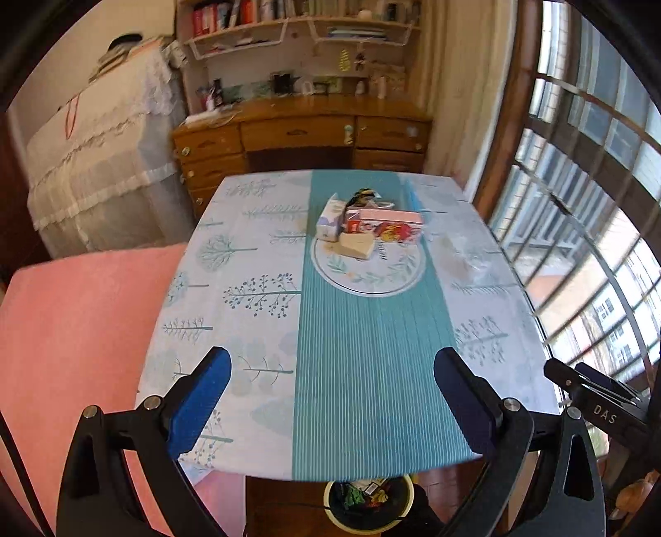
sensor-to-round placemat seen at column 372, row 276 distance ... 40.5 centimetres
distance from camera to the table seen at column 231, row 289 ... 38.8 centimetres
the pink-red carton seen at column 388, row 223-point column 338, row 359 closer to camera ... point column 338, row 359
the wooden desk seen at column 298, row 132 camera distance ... 93.0 centimetres
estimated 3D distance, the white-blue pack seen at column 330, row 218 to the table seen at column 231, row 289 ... 20.9 centimetres
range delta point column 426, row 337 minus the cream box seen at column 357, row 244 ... -8.3 centimetres
